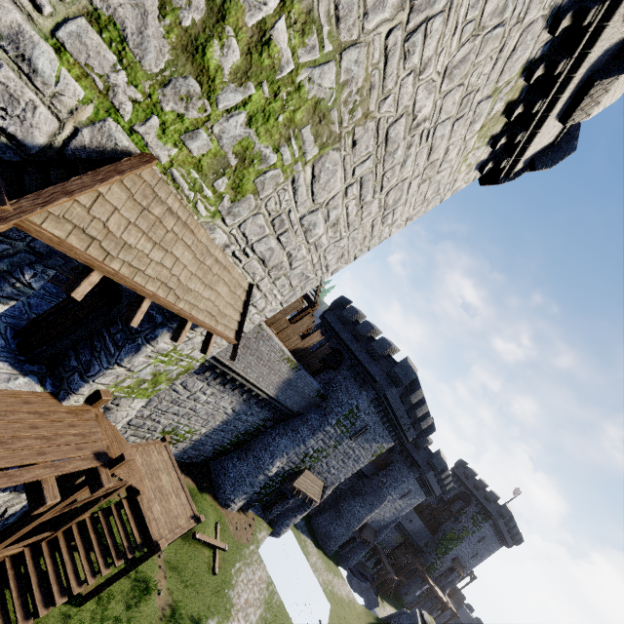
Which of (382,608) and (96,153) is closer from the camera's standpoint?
(96,153)

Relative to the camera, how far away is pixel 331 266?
9.84 meters

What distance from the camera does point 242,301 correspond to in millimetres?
7910

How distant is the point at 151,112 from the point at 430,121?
18.7ft

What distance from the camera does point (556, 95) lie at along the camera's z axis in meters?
8.12

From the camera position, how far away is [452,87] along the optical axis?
20.6ft

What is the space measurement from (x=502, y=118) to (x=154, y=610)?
2186 cm

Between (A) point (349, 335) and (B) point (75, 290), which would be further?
(A) point (349, 335)

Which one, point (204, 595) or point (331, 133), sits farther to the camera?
point (204, 595)

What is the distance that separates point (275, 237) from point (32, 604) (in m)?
12.5

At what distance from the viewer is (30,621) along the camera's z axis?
8.23m

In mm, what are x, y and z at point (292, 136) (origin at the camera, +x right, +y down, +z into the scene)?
(-307, -2838, 5031)

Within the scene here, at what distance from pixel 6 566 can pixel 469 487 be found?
216 feet

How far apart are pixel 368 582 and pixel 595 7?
266 ft

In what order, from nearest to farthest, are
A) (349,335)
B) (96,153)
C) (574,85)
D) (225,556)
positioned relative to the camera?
(96,153)
(574,85)
(225,556)
(349,335)

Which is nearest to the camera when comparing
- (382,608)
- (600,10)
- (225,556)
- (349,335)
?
(600,10)

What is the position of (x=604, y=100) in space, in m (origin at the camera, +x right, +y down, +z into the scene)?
(8.18, -5.91, 8.74)

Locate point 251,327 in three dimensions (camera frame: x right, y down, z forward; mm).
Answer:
(-1974, 490, 10109)

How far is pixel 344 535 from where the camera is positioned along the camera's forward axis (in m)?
35.7

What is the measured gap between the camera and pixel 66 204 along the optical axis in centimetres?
336

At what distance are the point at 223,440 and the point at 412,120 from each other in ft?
71.0

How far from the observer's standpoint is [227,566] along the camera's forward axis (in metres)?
19.1

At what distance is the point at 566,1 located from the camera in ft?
20.1
